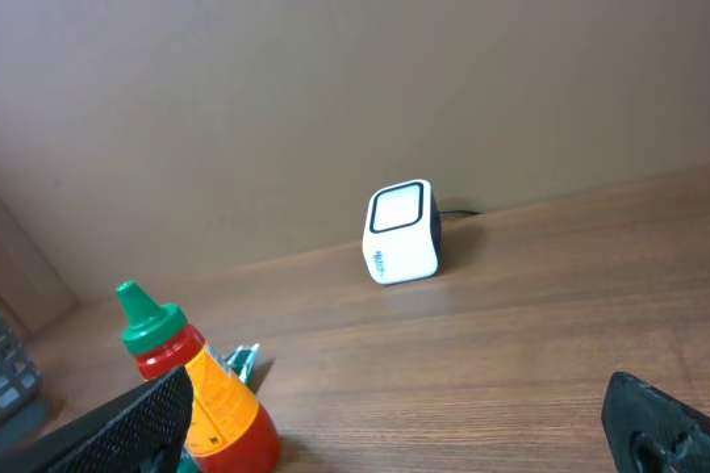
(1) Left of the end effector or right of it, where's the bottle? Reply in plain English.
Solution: Left!
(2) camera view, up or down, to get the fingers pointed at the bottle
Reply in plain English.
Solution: It has to go down to point at the bottle.
